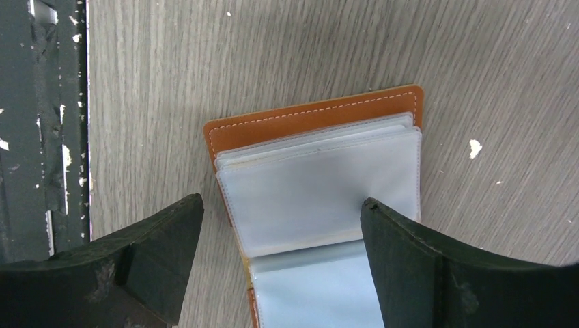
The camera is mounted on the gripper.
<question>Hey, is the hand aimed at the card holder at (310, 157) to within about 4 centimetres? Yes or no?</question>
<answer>Yes</answer>
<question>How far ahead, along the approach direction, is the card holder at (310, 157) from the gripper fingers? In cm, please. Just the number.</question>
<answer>0.9</answer>
